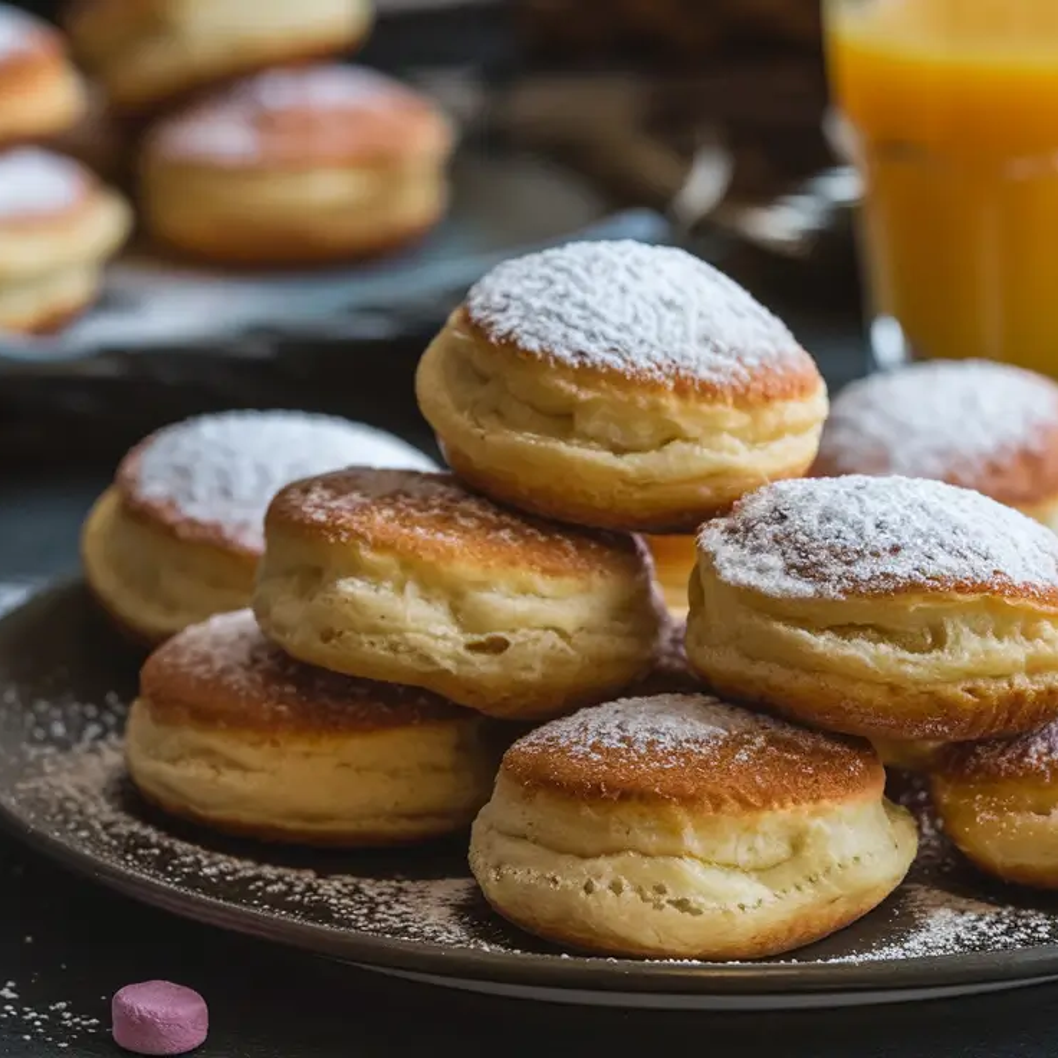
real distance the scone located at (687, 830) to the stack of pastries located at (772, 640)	35 millimeters
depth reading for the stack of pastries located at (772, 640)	520 millimeters
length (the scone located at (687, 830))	65 millimeters
